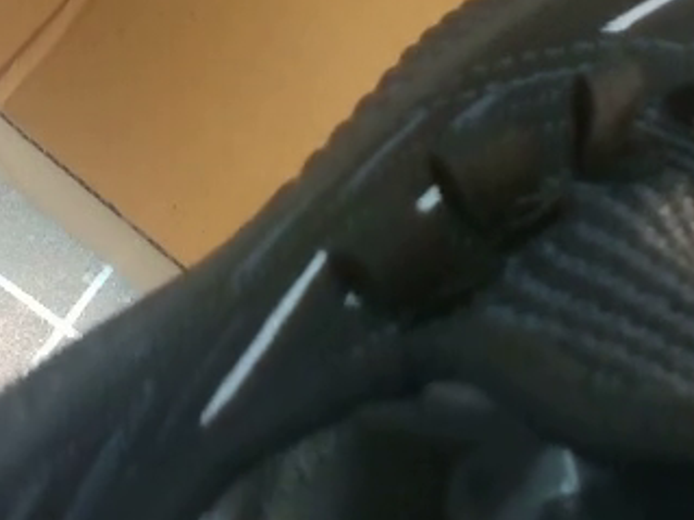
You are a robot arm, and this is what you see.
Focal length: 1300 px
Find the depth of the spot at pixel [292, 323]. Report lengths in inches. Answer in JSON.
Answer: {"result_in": 4.6}
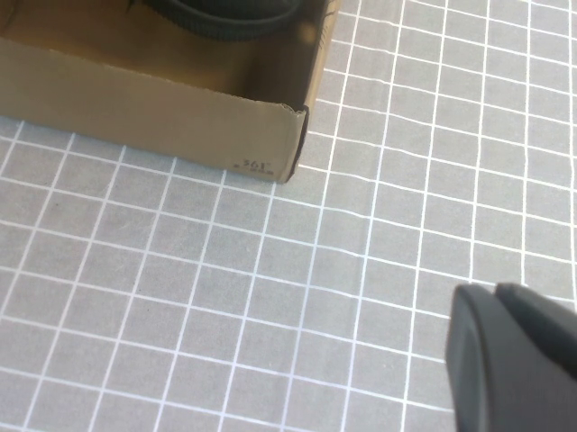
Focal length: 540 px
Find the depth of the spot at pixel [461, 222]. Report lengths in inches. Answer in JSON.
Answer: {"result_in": 20.1}
